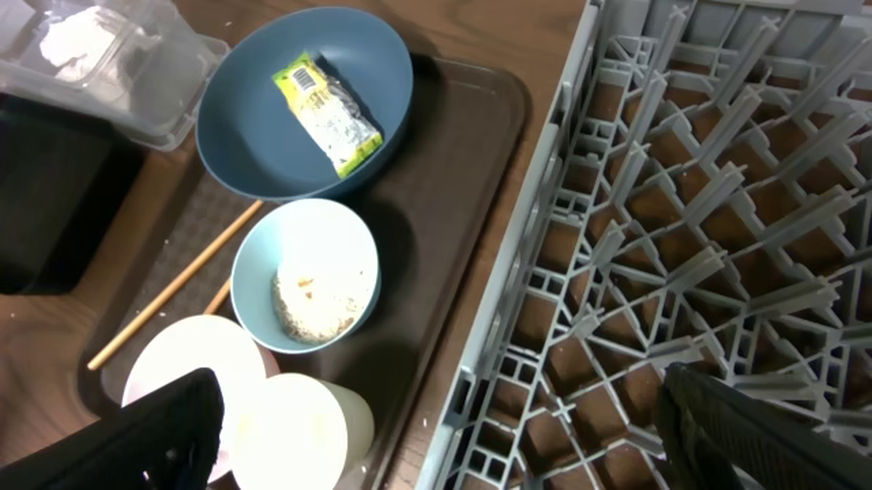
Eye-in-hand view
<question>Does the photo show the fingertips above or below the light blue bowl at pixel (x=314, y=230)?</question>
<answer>Below</answer>
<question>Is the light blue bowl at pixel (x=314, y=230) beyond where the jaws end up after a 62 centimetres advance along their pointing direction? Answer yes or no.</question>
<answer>No</answer>
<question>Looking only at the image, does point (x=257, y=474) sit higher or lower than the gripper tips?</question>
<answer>Lower</answer>
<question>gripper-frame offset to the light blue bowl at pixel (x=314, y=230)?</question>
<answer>10 centimetres left, then 7 centimetres down, then 26 centimetres forward</answer>
